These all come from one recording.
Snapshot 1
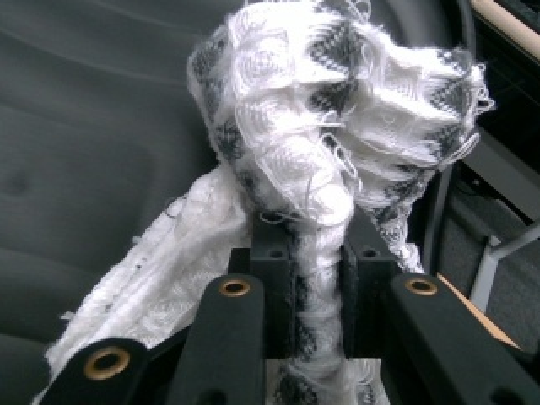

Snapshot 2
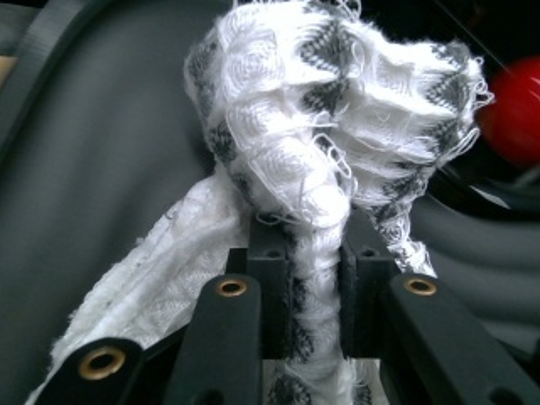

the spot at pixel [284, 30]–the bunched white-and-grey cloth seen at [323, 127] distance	2.4 cm
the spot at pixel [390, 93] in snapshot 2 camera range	9.0 cm
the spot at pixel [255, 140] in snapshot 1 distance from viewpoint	8.5 cm
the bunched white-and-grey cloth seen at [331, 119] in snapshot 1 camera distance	9.1 cm
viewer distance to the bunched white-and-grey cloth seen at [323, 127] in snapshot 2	9.0 cm
